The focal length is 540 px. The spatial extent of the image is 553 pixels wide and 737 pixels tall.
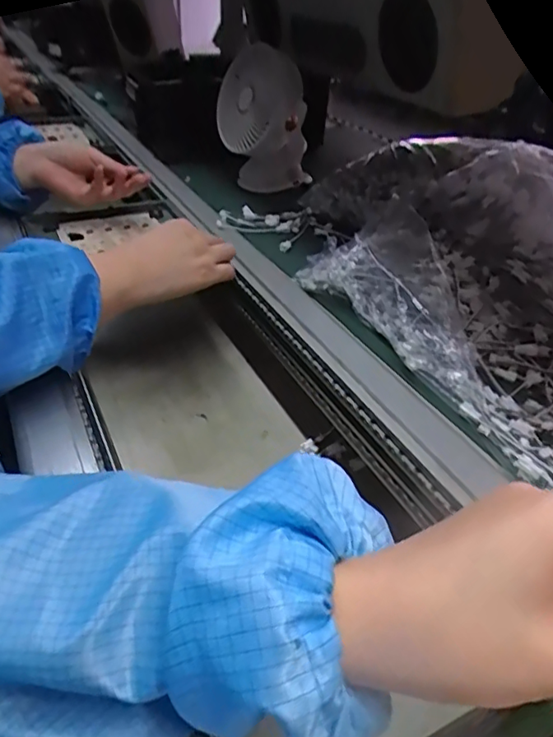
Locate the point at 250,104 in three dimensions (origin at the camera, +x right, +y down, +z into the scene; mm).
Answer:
(-37, -382, 786)

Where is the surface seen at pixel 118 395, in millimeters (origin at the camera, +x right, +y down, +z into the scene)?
(-181, 31, 623)

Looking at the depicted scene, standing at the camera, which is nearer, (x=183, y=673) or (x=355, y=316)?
(x=183, y=673)

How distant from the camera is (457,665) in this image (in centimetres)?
17.1

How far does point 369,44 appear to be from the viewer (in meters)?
0.74

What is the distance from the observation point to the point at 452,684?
173 mm

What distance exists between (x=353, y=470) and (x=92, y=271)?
0.995ft

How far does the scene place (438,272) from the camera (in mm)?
534

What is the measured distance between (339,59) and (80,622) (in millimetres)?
1022

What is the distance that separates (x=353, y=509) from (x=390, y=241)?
404 millimetres

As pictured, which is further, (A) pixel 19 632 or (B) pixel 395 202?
(B) pixel 395 202

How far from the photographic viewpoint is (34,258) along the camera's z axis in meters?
0.40

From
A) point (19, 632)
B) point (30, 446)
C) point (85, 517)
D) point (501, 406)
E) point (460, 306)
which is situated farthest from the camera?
point (460, 306)

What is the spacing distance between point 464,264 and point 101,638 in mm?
469

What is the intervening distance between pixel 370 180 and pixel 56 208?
1.440ft

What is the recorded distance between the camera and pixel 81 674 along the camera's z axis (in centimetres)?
20.2

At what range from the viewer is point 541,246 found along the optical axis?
1.738 feet

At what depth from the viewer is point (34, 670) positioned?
7.88 inches

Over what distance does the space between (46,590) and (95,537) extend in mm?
28

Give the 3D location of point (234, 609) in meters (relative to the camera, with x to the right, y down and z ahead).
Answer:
(-0.013, 0.078, 0.175)

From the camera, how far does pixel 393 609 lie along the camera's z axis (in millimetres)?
179

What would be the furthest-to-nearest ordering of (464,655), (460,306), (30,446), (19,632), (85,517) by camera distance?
(460,306) > (30,446) > (85,517) > (19,632) > (464,655)

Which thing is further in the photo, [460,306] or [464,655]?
[460,306]
